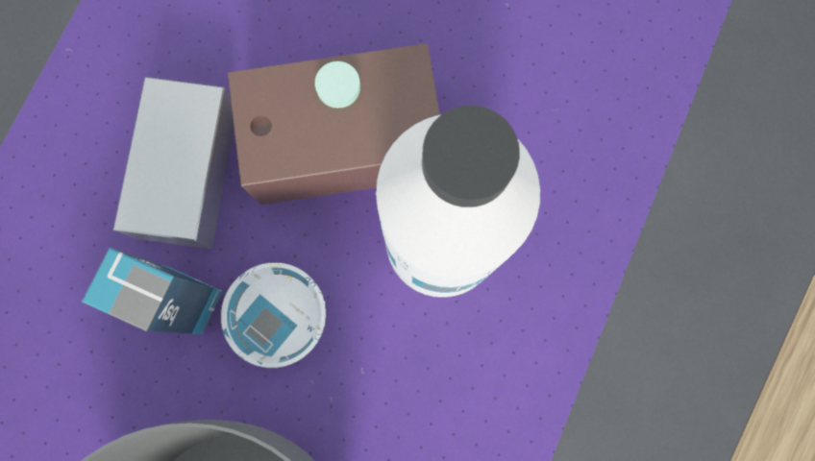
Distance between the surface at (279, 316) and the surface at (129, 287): 3.8 inches
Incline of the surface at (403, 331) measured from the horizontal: 0 degrees
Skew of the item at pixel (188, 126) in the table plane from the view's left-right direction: 82 degrees
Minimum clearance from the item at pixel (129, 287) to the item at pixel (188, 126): 0.5 inches
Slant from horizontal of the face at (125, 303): 0 degrees
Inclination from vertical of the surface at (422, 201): 27 degrees
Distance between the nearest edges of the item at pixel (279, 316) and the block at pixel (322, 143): 1.4 inches
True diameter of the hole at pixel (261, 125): 0.4 inches
